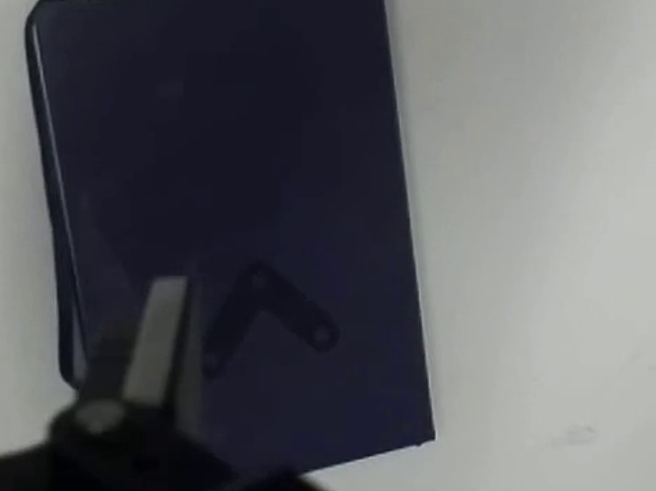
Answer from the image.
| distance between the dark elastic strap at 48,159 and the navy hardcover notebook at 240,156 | 8 cm. |
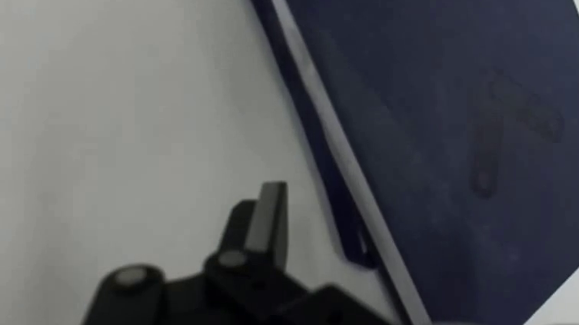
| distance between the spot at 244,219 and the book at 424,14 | 11 cm. |
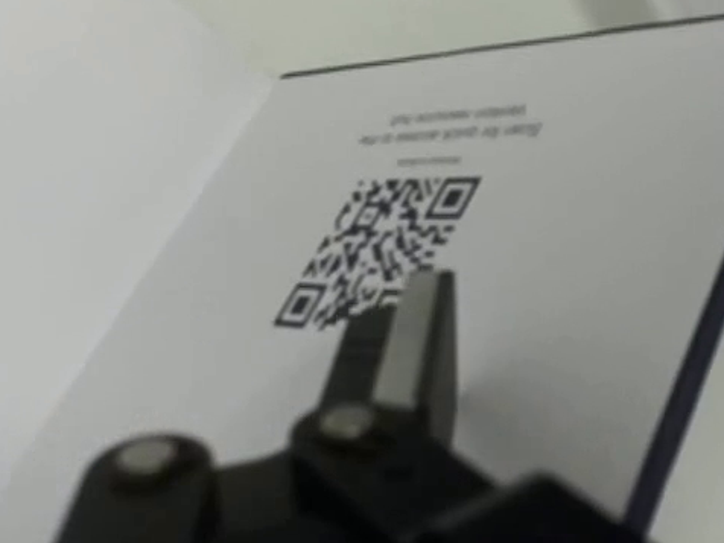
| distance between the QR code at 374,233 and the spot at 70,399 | 8 cm. |
